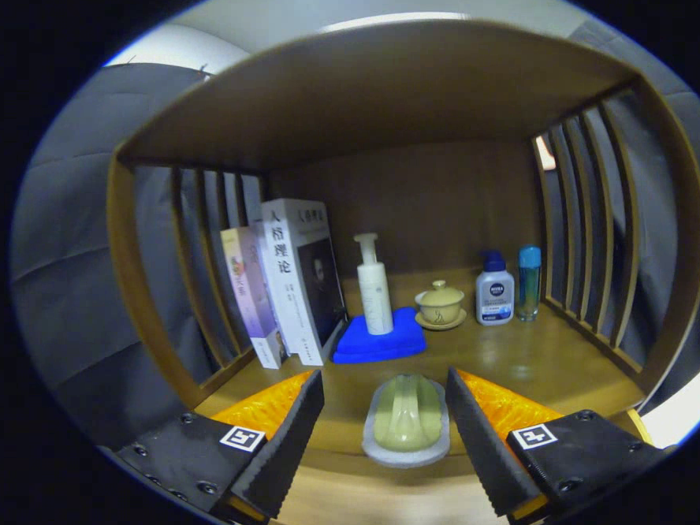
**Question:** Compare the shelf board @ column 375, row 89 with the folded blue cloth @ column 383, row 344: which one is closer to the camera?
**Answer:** the shelf board

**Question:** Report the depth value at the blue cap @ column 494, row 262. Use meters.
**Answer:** 0.352 metres

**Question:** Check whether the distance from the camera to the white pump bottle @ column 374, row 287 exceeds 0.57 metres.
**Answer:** nope

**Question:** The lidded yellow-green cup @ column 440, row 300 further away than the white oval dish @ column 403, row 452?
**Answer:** yep

